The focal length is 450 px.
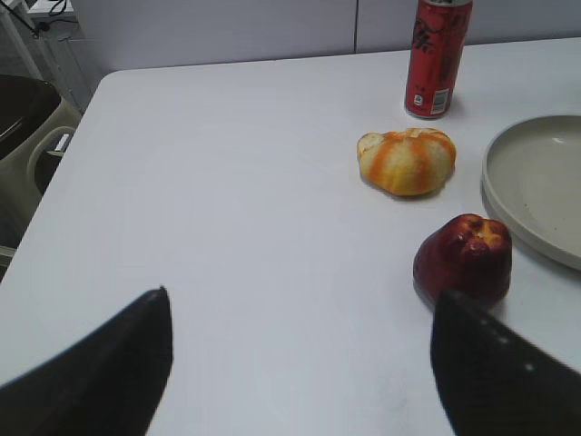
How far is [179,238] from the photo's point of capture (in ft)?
1.432

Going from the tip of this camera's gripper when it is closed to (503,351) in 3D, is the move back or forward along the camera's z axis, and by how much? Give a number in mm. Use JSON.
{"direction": "back", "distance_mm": 33}

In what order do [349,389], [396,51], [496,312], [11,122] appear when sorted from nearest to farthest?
[349,389], [496,312], [396,51], [11,122]

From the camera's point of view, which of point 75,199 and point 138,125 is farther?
point 138,125

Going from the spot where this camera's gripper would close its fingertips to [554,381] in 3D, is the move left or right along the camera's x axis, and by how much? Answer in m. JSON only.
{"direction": "right", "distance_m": 0.043}

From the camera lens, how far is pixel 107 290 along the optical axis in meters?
0.399

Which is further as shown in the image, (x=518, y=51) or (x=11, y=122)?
(x=11, y=122)

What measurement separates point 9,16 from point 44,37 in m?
0.098

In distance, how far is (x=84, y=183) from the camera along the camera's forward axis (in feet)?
1.647

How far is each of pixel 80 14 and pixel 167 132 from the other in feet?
0.741

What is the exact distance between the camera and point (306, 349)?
1.148ft

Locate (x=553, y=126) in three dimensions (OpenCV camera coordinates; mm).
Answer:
(286, -83, 491)

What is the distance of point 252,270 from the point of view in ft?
1.328

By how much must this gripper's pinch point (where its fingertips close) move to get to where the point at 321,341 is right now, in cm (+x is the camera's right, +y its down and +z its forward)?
(2.2, 7.7, 23.3)

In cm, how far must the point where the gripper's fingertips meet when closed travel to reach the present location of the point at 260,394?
23.5

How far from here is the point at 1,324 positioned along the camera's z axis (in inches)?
15.01

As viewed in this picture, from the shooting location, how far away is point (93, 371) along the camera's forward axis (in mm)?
79

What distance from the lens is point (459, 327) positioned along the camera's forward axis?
0.337ft

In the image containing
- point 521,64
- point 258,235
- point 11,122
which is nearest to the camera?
point 258,235

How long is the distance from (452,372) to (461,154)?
429mm

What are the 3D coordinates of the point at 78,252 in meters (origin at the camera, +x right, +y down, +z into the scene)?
(-0.203, 0.048, 0.431)

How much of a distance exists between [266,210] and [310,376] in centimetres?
17.7

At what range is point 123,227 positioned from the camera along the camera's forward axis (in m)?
0.451

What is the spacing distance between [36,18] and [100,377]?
149.5 centimetres

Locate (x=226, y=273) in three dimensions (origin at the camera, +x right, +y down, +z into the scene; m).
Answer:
(-0.058, 0.064, 0.404)

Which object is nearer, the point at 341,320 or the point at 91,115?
the point at 341,320

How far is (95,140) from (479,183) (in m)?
0.450
